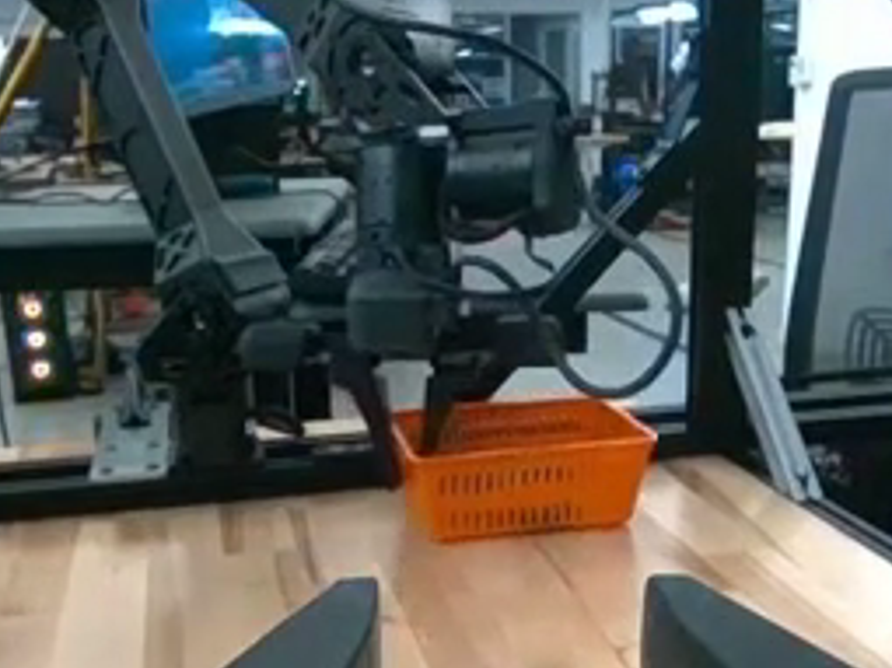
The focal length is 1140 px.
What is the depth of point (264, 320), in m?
0.684
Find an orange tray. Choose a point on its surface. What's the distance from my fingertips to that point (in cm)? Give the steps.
Where the fingertips would meet: pixel (521, 619), depth ≈ 11.0 cm
Orange tray: pixel (533, 466), depth ≈ 67.2 cm
Ahead = object depth − fingertip depth = 67.2 − 11.0 = 56.2 cm
Right of the fingertips ≈ 5.9 cm
Down from the fingertips ≈ 0.8 cm
Distance = √(ahead² + right² + down²) = √(56.2² + 5.9² + 0.8²) = 56.5 cm
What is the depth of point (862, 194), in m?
1.738
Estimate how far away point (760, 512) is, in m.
0.702
